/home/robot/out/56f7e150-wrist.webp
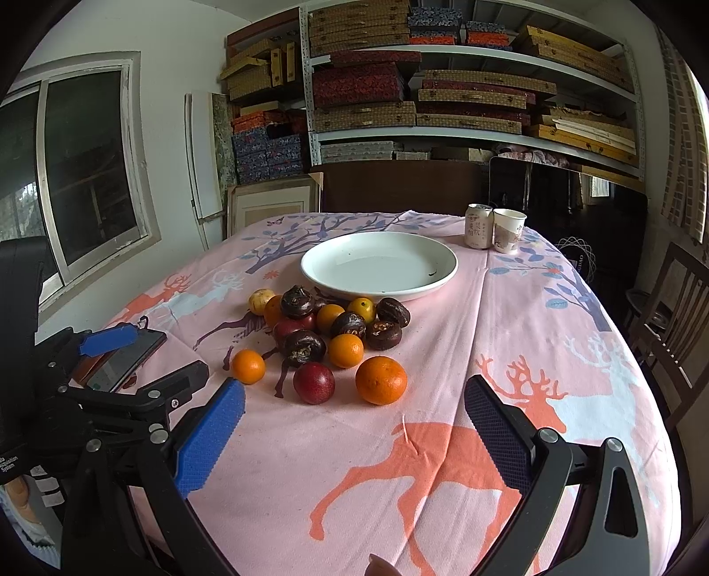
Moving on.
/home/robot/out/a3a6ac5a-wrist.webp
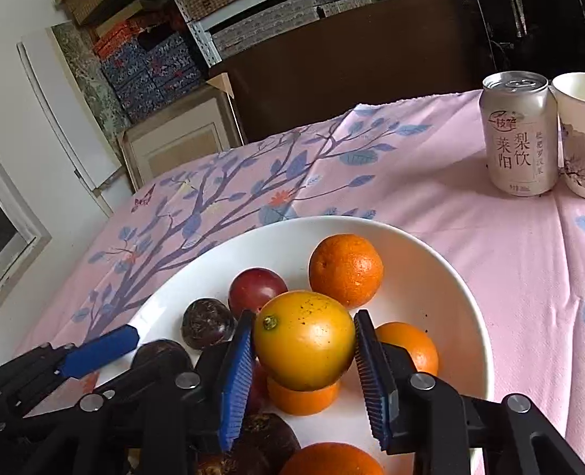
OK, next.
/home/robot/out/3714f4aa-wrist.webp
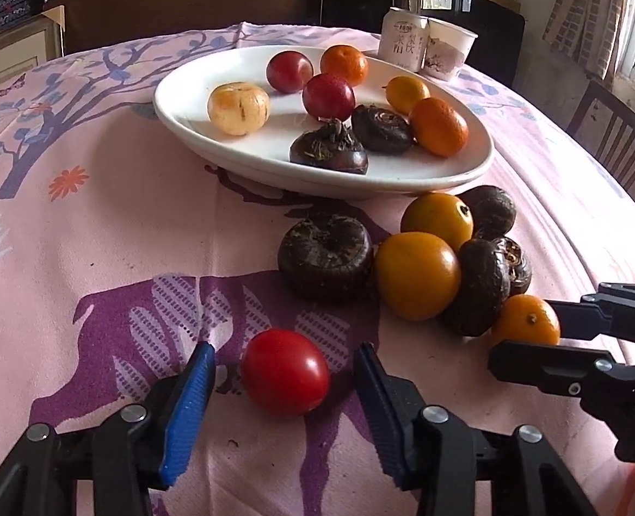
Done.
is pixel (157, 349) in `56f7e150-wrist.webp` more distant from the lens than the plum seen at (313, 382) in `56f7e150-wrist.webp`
Yes.
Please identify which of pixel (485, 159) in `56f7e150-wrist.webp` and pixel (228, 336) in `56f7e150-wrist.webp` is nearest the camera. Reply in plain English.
Pixel (228, 336) in `56f7e150-wrist.webp`, it seems.
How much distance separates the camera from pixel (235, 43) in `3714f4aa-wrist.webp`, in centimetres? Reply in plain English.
Around 39.1 cm.
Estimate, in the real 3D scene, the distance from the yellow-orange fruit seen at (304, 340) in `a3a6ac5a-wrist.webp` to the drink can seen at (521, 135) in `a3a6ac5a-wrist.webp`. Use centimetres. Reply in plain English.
Looks like 20.6 cm.
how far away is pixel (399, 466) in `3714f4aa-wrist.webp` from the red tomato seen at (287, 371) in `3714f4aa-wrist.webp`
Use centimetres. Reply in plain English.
Estimated: 4.6 cm.
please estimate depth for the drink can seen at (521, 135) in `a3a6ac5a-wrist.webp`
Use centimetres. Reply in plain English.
Around 18.3 cm.
